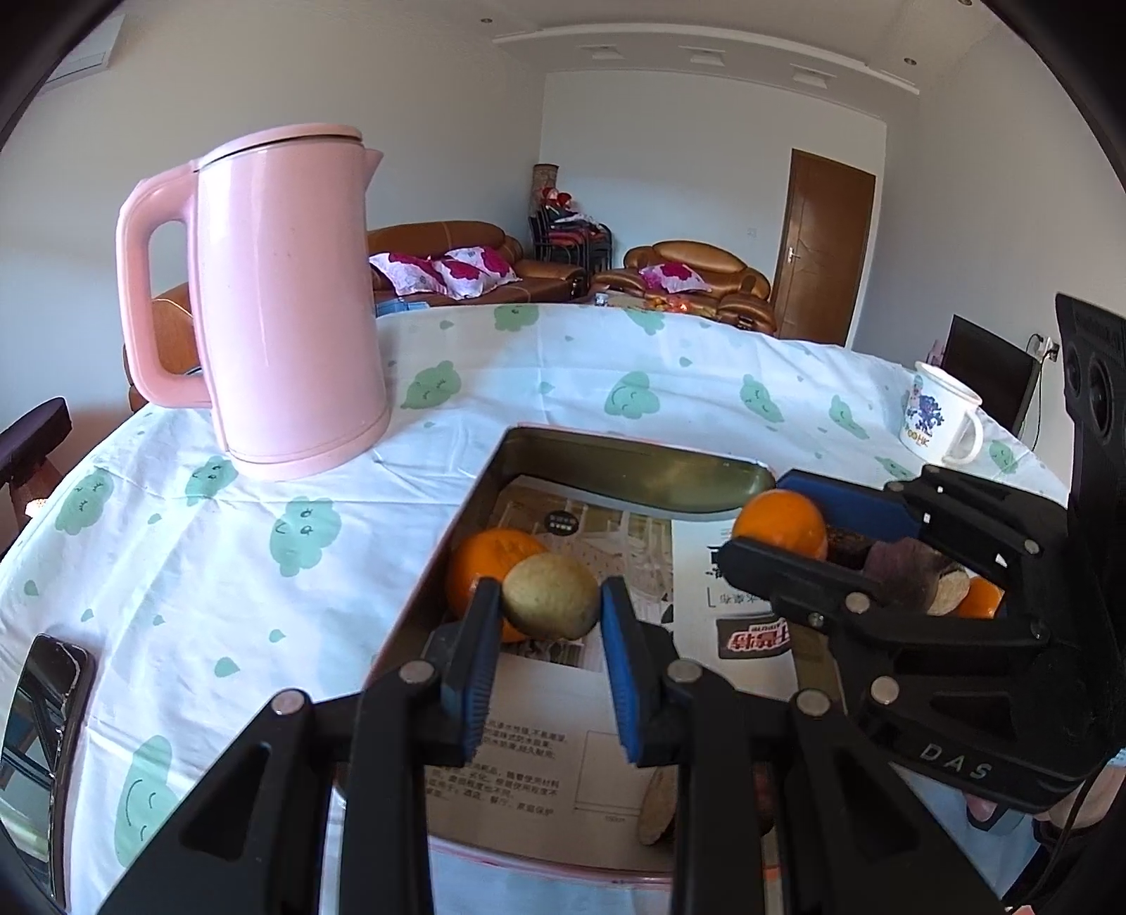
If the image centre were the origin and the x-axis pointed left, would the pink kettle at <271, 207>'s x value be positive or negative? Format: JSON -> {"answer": "positive"}
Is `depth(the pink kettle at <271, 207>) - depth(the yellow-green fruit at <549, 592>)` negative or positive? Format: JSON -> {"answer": "positive"}
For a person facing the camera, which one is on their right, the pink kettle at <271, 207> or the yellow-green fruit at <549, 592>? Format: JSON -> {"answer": "the pink kettle"}
